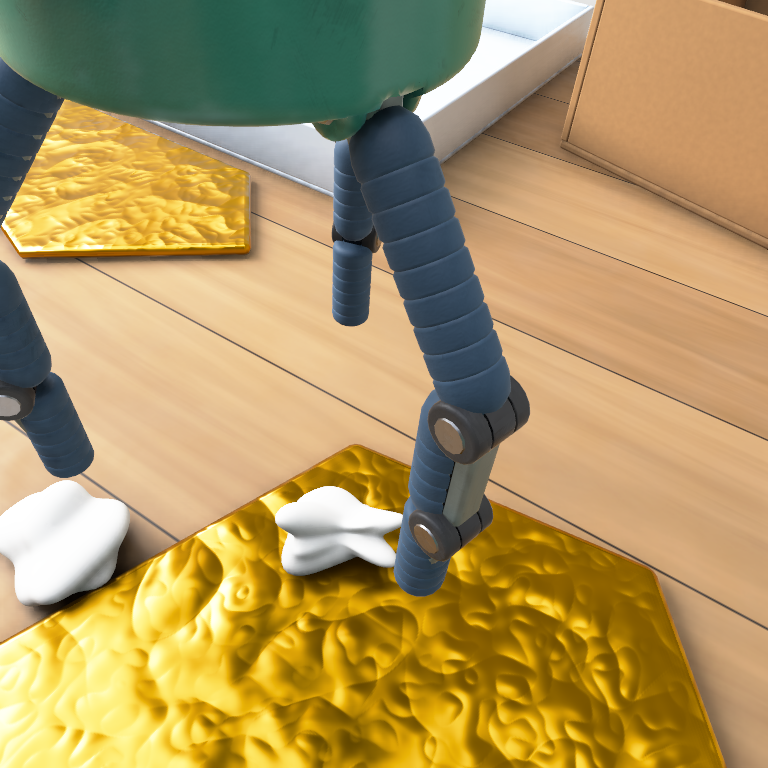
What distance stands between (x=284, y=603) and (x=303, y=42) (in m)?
0.242

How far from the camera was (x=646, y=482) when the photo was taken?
0.361 meters

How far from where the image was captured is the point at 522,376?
41.2cm

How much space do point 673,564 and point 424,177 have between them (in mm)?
275

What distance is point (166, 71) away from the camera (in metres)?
0.103

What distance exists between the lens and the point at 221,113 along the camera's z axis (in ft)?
0.354

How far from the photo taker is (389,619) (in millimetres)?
289

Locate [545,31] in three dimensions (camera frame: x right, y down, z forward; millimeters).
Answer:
(191, -417, 793)

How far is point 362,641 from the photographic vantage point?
0.925 feet

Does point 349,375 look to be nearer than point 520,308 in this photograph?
Yes

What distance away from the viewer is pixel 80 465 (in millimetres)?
224

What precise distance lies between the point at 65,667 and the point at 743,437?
0.365 meters

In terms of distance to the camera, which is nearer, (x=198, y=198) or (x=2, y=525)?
(x=2, y=525)

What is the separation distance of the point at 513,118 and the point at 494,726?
574 mm

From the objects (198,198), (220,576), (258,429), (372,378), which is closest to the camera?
(220,576)

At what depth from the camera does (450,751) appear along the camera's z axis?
25.5cm

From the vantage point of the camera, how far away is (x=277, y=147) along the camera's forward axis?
543 millimetres

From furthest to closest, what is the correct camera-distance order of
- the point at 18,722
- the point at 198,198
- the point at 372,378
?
the point at 198,198, the point at 372,378, the point at 18,722

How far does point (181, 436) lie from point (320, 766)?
0.184 meters

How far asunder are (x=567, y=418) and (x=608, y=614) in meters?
0.124

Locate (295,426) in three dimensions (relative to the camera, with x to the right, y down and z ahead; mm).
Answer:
(-49, 24, 374)

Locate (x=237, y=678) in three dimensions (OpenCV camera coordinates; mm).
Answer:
(-59, 118, 269)

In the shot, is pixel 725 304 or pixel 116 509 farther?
pixel 725 304
